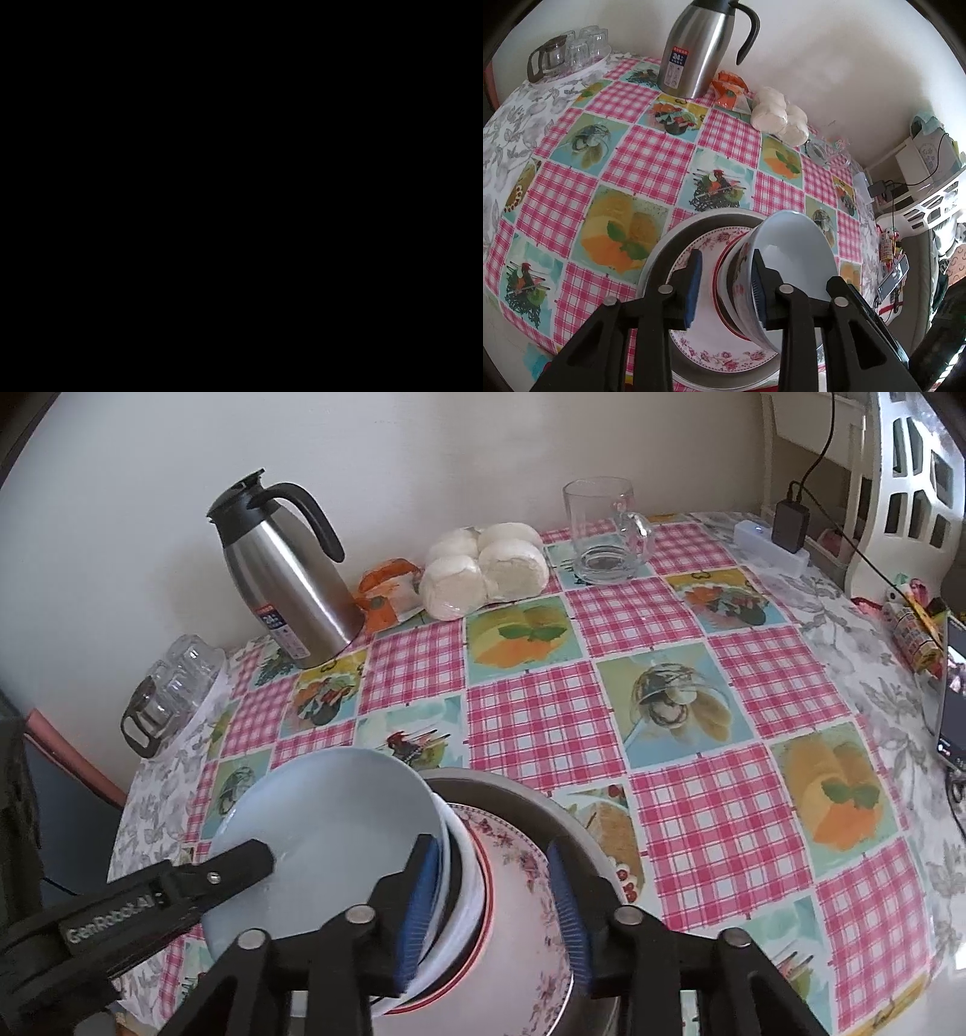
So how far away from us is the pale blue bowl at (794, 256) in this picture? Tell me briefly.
The depth is 0.160 metres.

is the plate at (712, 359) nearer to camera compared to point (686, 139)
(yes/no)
yes

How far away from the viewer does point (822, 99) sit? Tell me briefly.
That's 0.464 metres.

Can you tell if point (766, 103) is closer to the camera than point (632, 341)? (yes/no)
no

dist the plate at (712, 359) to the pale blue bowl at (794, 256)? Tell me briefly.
Around 0.146 metres, point to point.

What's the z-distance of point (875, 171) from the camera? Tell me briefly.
0.617 metres from the camera.

